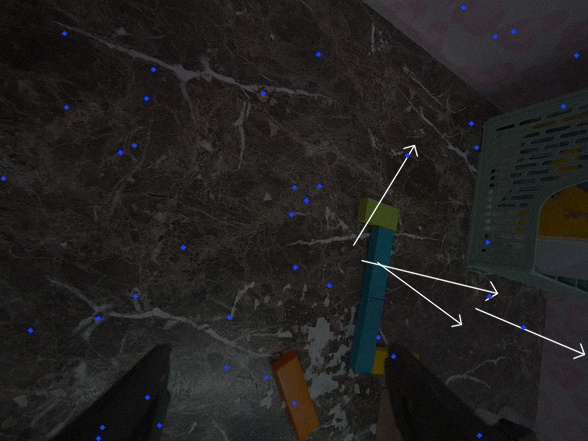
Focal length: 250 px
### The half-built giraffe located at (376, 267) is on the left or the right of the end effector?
right

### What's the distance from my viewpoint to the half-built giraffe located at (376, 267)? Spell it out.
thirty-three centimetres

